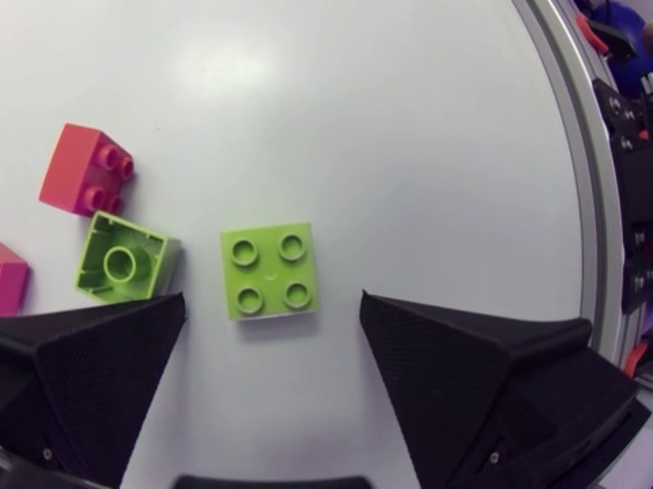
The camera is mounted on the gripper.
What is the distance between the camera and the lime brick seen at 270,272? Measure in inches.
4.1 in
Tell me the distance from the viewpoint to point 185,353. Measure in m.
0.113 m
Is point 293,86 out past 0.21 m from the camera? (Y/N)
N
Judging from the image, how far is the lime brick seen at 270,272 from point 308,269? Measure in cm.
1.3 cm
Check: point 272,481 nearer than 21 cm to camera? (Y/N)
Y
